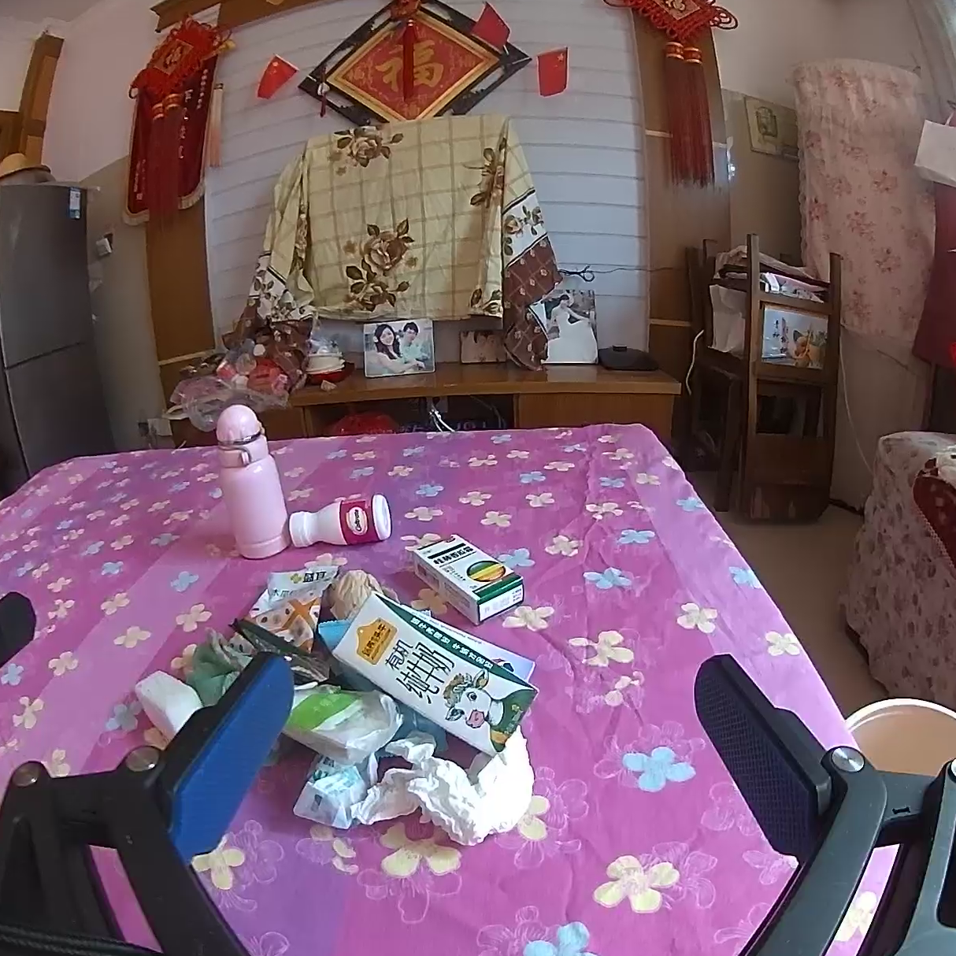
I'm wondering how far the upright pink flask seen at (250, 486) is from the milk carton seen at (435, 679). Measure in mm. 322 mm or so.
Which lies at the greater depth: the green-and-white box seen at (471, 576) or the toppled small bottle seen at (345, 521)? The toppled small bottle is more distant.
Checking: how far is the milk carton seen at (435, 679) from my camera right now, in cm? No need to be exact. Roughly 27 cm.
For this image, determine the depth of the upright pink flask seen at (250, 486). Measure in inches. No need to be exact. It's about 18 in away.
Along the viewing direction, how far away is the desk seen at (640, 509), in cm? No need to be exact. 58 cm or so.
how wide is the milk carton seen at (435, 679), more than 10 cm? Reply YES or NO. NO
